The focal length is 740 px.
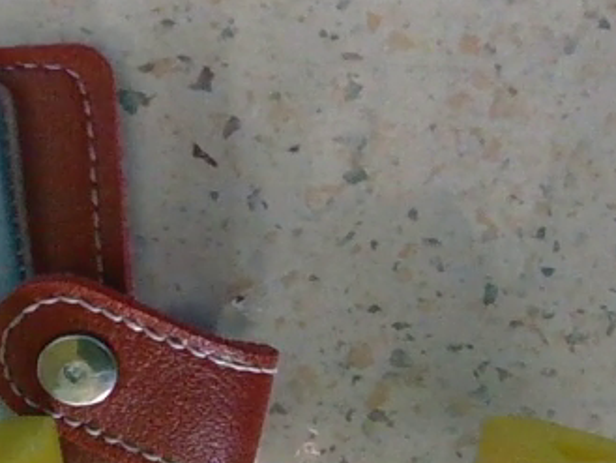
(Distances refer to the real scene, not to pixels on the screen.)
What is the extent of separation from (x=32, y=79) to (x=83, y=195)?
0.054 ft

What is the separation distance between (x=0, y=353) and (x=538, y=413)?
0.253 feet

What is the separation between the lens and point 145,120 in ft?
0.314

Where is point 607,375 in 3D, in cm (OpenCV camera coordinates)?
(4.4, 2.1, 11.4)

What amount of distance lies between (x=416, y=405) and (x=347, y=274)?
0.023 meters

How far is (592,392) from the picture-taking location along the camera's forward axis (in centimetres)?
11.4

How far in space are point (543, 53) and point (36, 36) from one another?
0.221 feet

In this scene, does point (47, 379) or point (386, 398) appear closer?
point (47, 379)

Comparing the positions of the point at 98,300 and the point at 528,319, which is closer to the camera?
the point at 98,300

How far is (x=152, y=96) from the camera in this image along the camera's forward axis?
0.095 meters

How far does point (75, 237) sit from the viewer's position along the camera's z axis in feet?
0.317

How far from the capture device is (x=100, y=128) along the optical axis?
94 millimetres

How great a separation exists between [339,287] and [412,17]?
0.126 feet

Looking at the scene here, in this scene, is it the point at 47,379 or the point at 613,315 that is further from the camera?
the point at 613,315

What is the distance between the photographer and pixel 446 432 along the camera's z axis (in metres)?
0.113

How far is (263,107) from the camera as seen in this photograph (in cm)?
9.7

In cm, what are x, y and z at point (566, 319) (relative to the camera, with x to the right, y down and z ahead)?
(3.7, 1.3, 11.0)

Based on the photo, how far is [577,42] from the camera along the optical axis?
3.93 inches

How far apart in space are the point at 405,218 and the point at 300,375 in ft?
0.090

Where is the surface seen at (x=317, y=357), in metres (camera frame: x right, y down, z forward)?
(0.001, 0.018, 0.107)

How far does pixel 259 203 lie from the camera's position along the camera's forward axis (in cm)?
10.1
